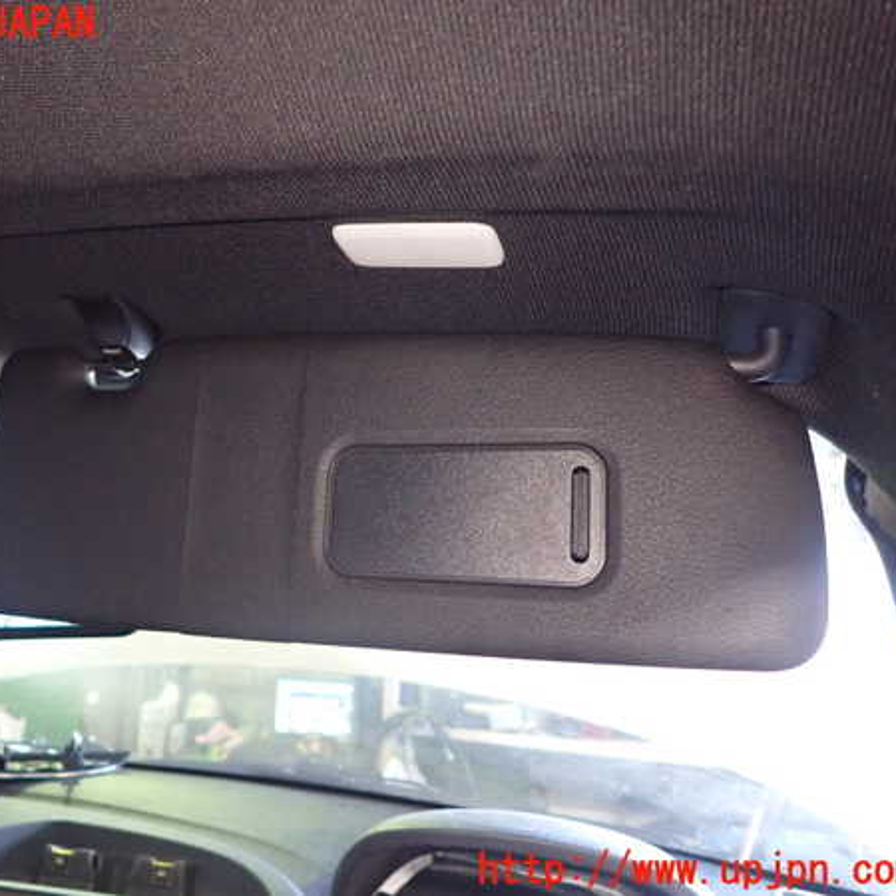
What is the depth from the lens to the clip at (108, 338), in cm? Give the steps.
Edge pixels: (113, 296), (113, 392)
Actual size across the view ≈ 5.4 cm
Apparent size = 392 - 296 = 96 px
Focal length ≈ 860 px
Distance from the camera = focal length * actual size / apparent size = 860 * 5.4 / 96 = 48.4 cm
